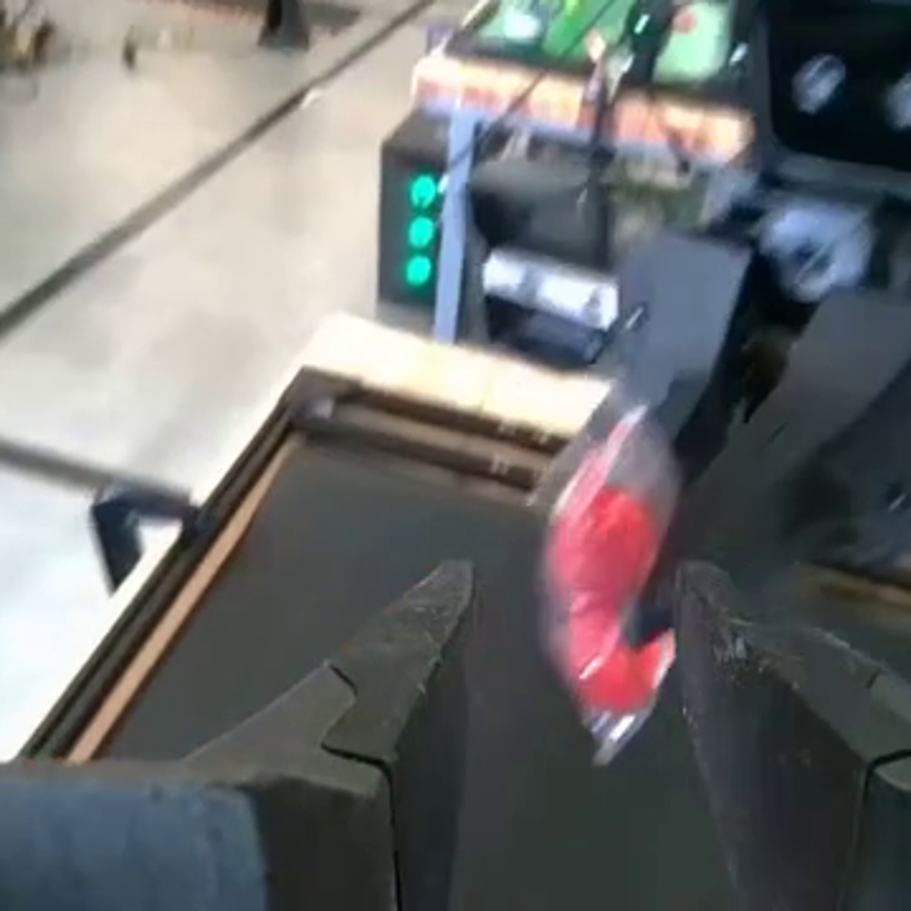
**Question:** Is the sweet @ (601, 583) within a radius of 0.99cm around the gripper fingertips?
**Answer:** No

